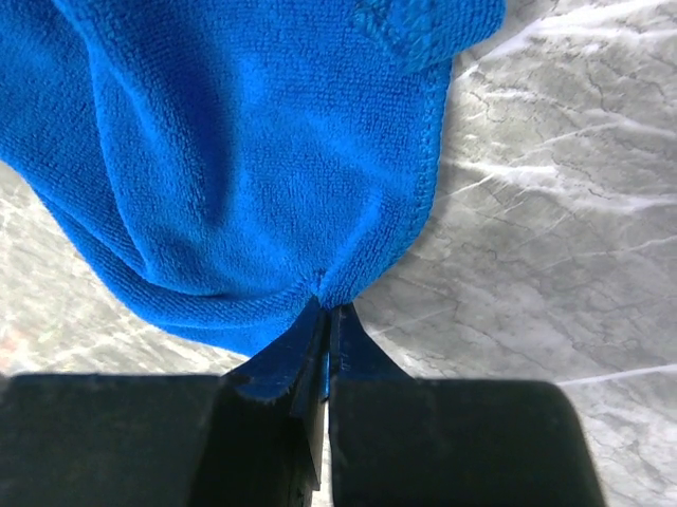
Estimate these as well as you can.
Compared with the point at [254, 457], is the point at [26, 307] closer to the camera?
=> no
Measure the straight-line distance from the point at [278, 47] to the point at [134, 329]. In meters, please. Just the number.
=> 0.164
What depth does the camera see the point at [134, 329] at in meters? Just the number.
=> 0.207
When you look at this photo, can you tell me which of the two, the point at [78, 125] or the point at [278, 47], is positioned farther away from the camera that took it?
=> point at [78, 125]
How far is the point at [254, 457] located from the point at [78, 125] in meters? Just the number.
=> 0.126
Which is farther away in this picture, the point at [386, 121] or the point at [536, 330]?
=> point at [536, 330]
